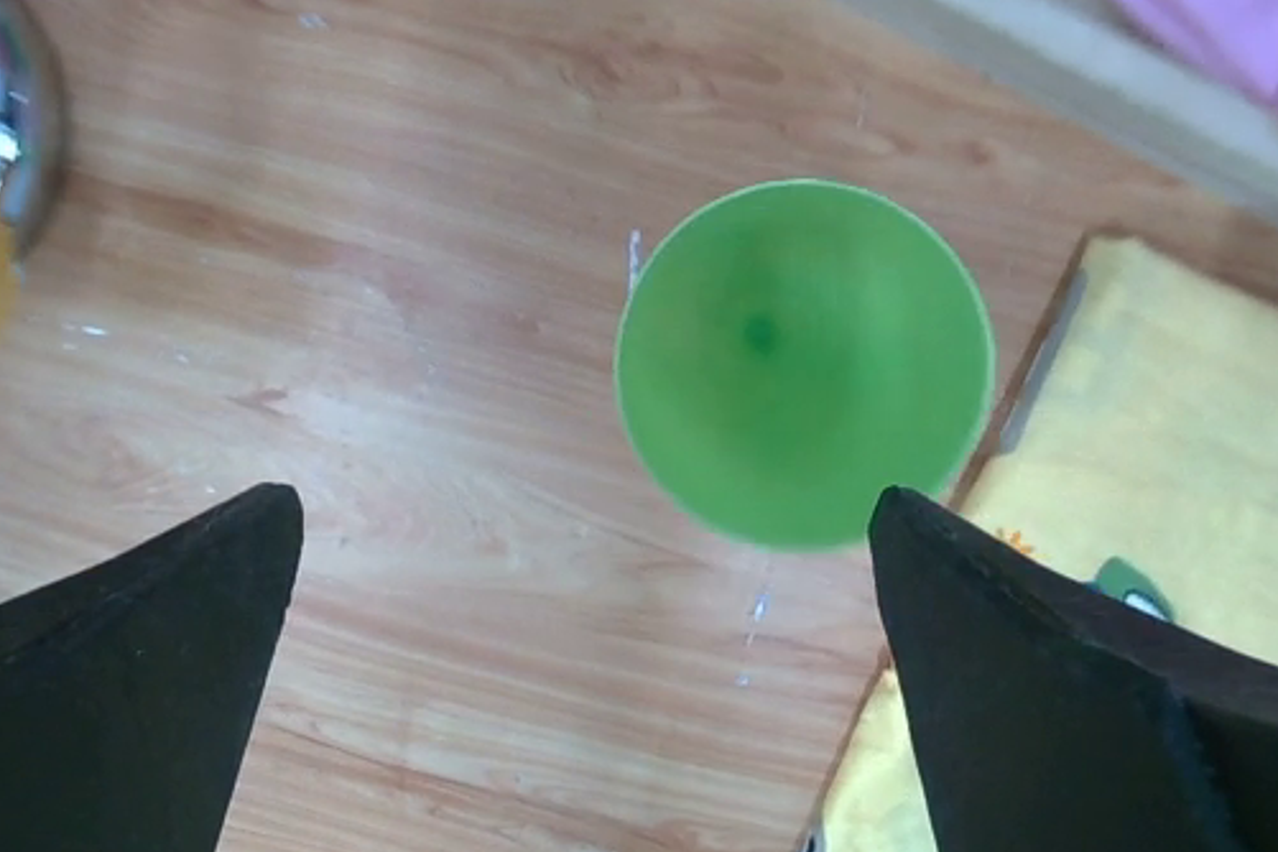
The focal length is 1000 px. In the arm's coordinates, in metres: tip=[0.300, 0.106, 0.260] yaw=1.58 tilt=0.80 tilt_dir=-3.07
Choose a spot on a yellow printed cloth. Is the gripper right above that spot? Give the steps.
Yellow printed cloth: pixel (1220, 460)
Where the gripper would land: (617, 447)
Error right in the image ≈ 0.213 m
Error up in the image ≈ -0.021 m
Image right, in the arm's axes = (cos(yaw), sin(yaw)) = (cos(1.58), sin(1.58)) = (-0.009, 1.000)
Image up, in the arm's axes = (-sin(yaw), cos(yaw)) = (-1.000, -0.009)
Move = error right · image right + error up · image up = 0.213 · (-0.009, 1.000) + (-0.021) · (-1.000, -0.009) = (0.019, 0.213) m
Target = tip + move = (0.300, 0.106) + (0.019, 0.213) = (0.319, 0.319) m
Length of the move = √(0.019² + 0.213²) = 0.214 m
Lined up (within 0.02 m)? 0.214 ≥ 0.02, so no
